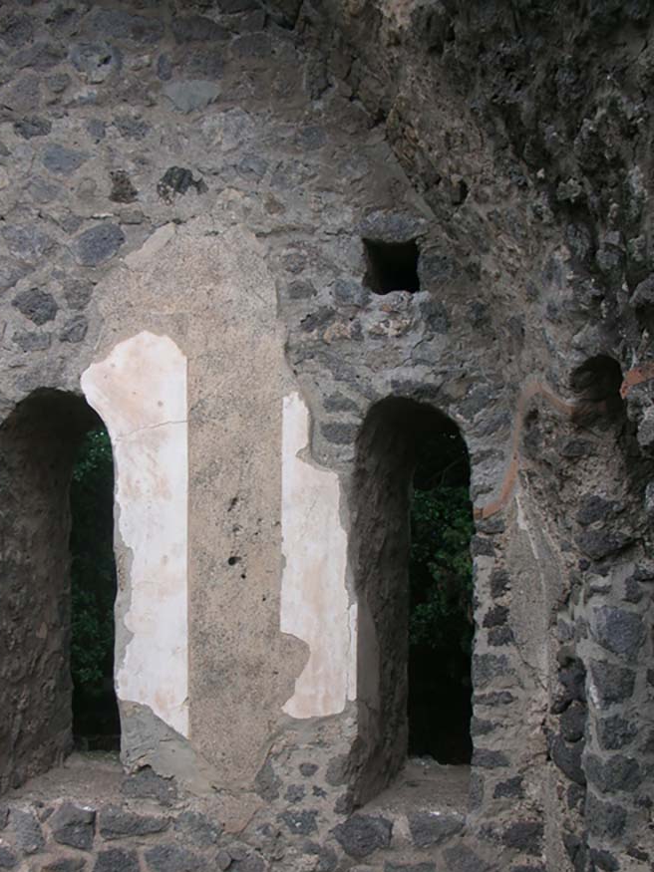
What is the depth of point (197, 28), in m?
3.831
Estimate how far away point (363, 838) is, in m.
3.969
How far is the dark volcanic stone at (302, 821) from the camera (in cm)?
351.4
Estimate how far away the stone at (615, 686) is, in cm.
366.2
